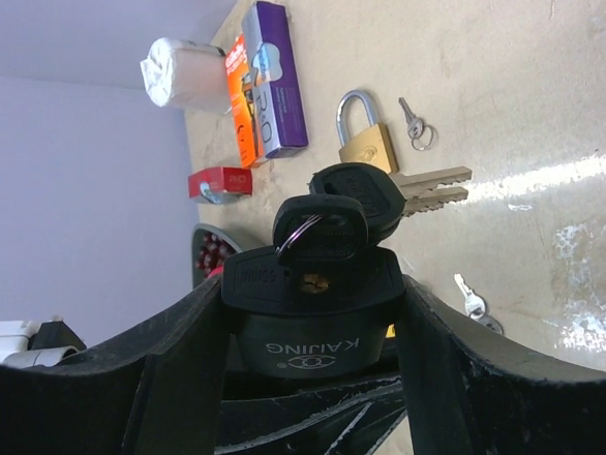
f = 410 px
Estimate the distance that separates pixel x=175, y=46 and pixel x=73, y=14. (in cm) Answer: About 16.0 centimetres.
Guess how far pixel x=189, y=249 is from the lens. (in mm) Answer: About 878 millimetres.
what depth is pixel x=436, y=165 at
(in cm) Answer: About 34.7 centimetres.
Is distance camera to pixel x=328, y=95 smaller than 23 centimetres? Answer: No.
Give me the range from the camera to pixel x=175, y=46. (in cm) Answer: About 59.9 centimetres.
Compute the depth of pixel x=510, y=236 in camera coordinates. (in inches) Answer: About 11.7 inches.
